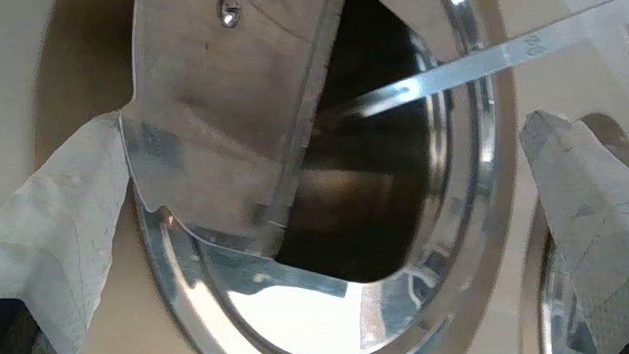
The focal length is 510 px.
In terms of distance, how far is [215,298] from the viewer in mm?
190

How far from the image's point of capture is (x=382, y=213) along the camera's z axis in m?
0.269

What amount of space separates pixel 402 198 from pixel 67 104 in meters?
0.181

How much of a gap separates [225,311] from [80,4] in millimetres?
119

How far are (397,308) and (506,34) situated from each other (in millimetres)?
194

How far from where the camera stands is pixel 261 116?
0.195 m

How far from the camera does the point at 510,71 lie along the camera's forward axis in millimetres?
350

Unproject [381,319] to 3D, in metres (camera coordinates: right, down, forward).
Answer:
(0.034, 0.072, 0.265)

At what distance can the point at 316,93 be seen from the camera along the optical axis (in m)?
0.218

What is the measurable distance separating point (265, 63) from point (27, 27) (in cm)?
8.1

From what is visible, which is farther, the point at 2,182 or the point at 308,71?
the point at 308,71

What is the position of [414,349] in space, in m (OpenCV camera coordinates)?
(0.054, 0.094, 0.287)

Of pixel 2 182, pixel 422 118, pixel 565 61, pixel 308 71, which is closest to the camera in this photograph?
pixel 2 182

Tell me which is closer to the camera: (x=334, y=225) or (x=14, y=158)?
(x=14, y=158)

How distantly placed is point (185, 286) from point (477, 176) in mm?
213

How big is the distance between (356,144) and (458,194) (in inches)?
3.86

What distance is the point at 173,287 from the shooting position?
0.592 ft

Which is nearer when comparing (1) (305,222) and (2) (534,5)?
(1) (305,222)

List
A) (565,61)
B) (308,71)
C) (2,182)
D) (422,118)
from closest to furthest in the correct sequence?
(2,182) → (308,71) → (422,118) → (565,61)

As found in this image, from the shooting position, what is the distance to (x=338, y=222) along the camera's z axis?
24.5 centimetres

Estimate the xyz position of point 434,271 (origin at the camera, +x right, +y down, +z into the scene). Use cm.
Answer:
(6.9, 5.5, 30.3)

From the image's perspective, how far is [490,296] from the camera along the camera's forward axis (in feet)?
1.155

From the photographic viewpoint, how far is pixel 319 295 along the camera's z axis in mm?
232
